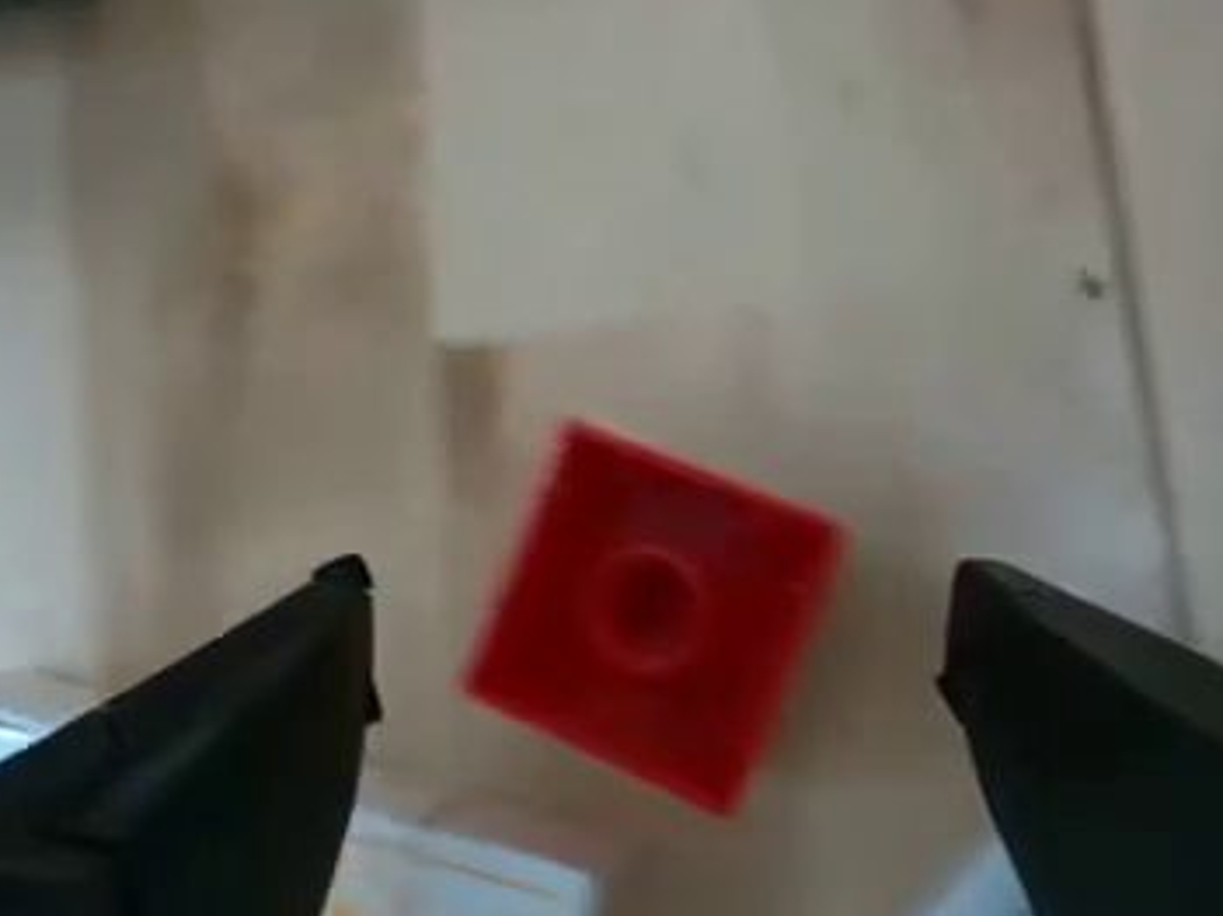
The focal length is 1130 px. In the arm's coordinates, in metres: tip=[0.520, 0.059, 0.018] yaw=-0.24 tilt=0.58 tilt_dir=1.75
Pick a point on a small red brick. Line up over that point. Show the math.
Small red brick: at (653, 611)
Where the gripper would land: (690, 607)
Error right in the picture ≈ -0.003 m
Error up in the picture ≈ 0.000 m
Picture right, in the arm's axes = (cos(yaw), sin(yaw)) = (cos(-0.24), sin(-0.24)) = (0.971, -0.238)
Picture up, in the arm's axes = (-sin(yaw), cos(yaw)) = (0.238, 0.971)
Move = error right × picture right + error up × picture up = -0.003 × (0.971, -0.238) + 0.000 × (0.238, 0.971) = (-0.003, 0.001) m
New position = tip + move = (0.520, 0.059) + (-0.003, 0.001) = (0.517, 0.060) m
Length of the move = √((-0.003)² + 0.001²) = 0.003 m
Already lined up (within 0.02 m)? 0.003 < 0.02, so yes
